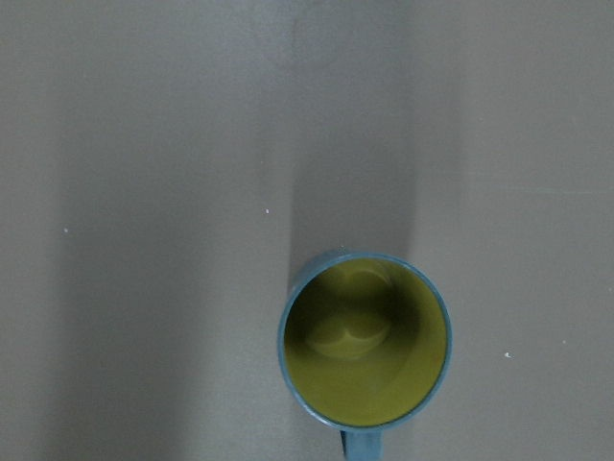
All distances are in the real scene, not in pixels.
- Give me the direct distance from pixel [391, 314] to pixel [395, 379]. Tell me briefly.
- Pixel [391, 314] and pixel [395, 379] sit about 5.9 cm from each other.
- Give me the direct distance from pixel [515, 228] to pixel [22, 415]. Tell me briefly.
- Pixel [515, 228] and pixel [22, 415] sit about 36.0 cm from each other.
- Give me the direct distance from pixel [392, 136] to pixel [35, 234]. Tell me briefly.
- Pixel [392, 136] and pixel [35, 234] sit about 25.0 cm from each other.
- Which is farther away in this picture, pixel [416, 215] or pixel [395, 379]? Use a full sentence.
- Out of pixel [416, 215] and pixel [395, 379], the one further from the camera is pixel [416, 215].
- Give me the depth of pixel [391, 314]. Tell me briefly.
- The z-distance from the camera to pixel [391, 314] is 30.6 cm.
